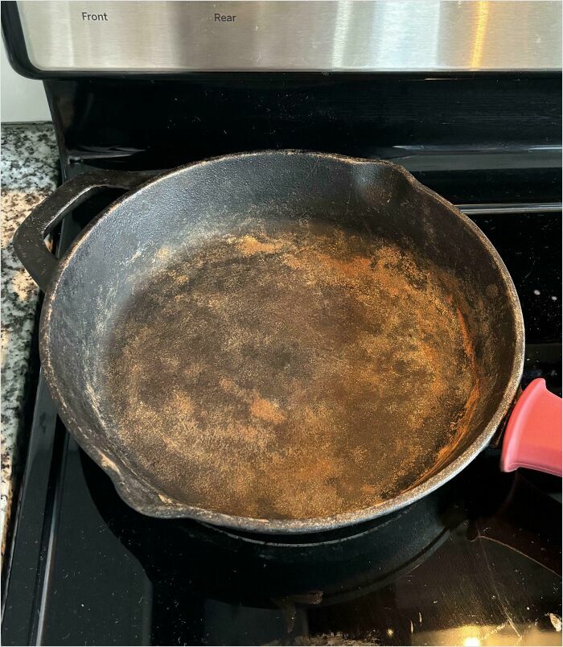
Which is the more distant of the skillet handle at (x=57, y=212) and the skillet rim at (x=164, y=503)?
the skillet handle
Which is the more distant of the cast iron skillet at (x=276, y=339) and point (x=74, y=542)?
the cast iron skillet at (x=276, y=339)
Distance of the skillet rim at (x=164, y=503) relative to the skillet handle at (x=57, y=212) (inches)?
8.9in
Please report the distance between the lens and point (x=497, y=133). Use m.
0.718m
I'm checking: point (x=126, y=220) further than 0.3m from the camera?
yes
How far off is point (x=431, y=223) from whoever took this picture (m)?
0.662m
